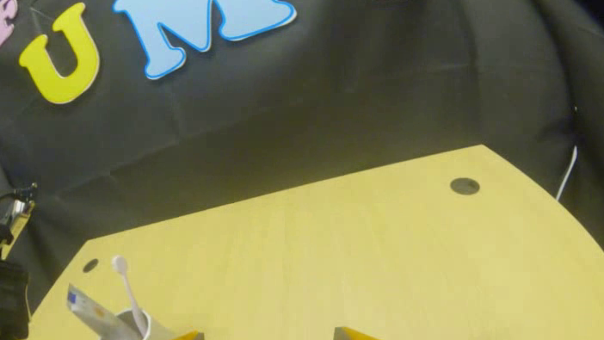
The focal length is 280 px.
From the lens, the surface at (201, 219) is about 58.8 cm away.
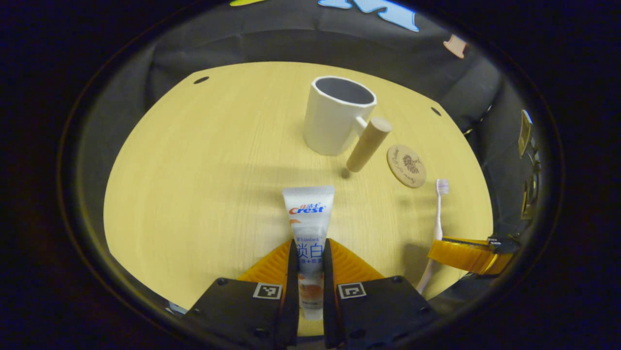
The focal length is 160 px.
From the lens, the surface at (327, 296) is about 6.3 cm away.
